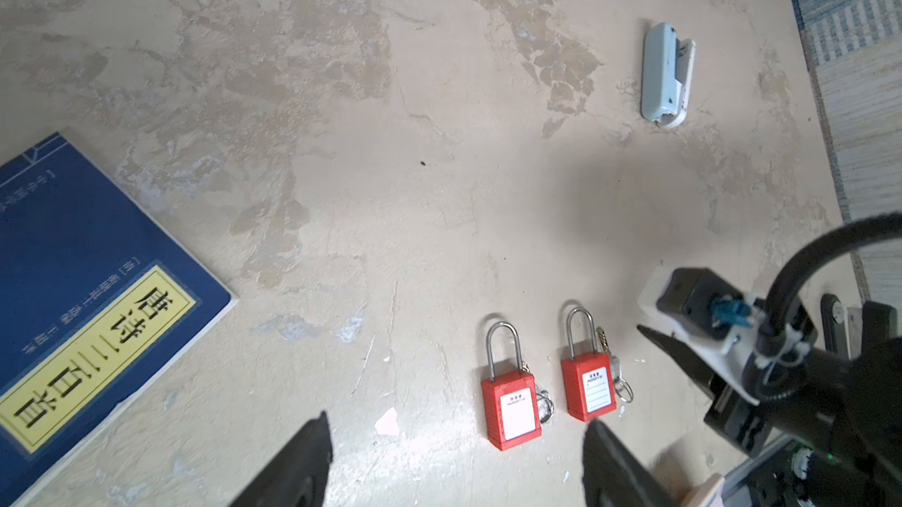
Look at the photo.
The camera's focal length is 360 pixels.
Query: If an object at the centre and the pale blue stapler were listed from left to right, would the pale blue stapler be listed after or before the centre object?
Result: After.
Query: To keep a tool well away from the red padlock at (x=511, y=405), on which side of the pale blue stapler should it wait, left or right in the image?
Result: Right.
Query: Should a hand pushing the red padlock toward the gripper rest on its left side, camera's view?
Result: No.
